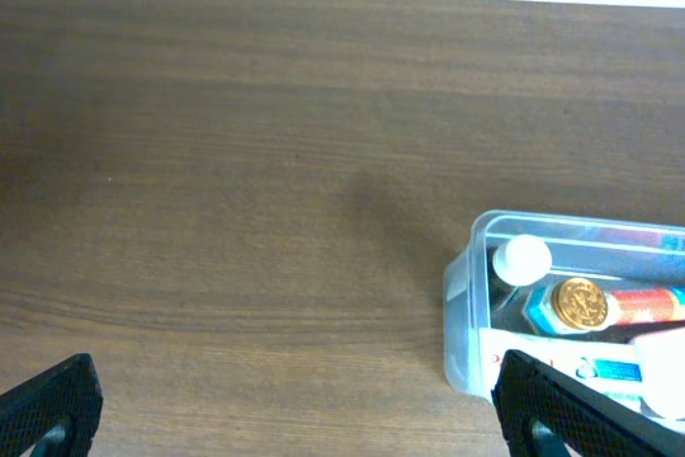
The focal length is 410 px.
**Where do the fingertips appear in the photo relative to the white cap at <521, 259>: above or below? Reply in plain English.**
In the photo, the fingertips are below the white cap at <521, 259>.

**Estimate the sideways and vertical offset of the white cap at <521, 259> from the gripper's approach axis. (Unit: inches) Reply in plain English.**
The sideways and vertical offset from the gripper's axis to the white cap at <521, 259> is 5.6in to the right and 2.4in down.

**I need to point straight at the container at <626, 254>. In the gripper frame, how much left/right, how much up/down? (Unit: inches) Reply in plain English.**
In gripper coordinates, pointing the fingers straight at the container at <626, 254> calls for a shift of 10.2in to the right and 3.5in down.

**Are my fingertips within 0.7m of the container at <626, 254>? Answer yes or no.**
Yes.

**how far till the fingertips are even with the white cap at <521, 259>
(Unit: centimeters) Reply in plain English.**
The fingertips would draw even with the white cap at <521, 259> after a forward move of 15.8cm.

